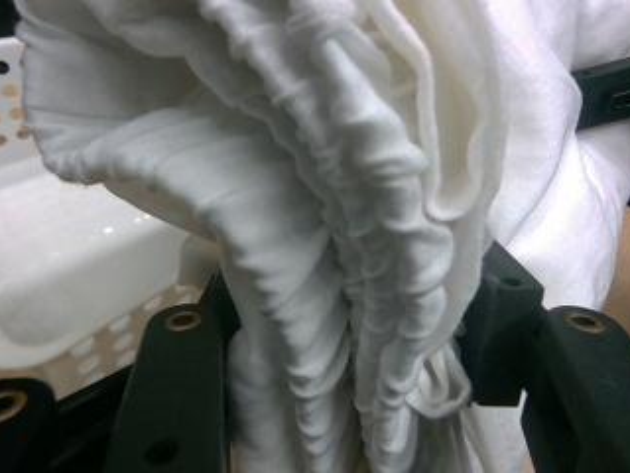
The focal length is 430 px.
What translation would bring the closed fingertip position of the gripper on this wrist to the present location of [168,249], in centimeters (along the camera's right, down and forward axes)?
(-10.6, 0.1, 16.6)

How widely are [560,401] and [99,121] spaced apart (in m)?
0.086

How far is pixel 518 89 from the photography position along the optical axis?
0.368 feet

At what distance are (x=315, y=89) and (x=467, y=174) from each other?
0.084 ft

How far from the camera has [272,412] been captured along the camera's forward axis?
3.08 inches

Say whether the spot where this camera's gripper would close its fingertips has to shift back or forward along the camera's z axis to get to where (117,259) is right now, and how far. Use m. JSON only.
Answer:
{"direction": "forward", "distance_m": 0.152}

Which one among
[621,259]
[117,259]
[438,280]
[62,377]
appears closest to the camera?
[438,280]

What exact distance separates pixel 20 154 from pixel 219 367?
1.027 feet

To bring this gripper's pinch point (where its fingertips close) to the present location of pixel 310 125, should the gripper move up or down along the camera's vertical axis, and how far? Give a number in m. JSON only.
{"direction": "up", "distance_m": 0.023}

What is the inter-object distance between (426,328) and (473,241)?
1.5 centimetres

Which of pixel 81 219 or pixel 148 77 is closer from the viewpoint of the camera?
pixel 148 77

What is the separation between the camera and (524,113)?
103 millimetres

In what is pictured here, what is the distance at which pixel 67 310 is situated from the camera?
0.774ft

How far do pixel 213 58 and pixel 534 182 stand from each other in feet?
0.271

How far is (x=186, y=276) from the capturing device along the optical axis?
11.0 centimetres

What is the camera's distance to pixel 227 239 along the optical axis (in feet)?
0.219

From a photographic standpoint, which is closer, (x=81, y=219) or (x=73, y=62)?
(x=73, y=62)

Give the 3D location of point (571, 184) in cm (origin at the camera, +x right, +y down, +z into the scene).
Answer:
(7.9, -1.6, 13.0)

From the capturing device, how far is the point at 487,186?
0.065 meters

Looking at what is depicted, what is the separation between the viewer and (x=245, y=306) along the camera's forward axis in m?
0.076

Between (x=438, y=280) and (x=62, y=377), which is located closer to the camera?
(x=438, y=280)

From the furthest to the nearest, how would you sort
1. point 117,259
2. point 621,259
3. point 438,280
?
point 621,259, point 117,259, point 438,280

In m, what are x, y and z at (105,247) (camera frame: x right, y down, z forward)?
(-0.132, 0.007, 0.270)

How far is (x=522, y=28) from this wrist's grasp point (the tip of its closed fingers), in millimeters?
84

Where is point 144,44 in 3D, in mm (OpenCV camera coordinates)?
(-25, -29, 64)

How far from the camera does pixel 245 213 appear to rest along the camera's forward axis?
67mm

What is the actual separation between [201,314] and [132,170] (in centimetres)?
2.7
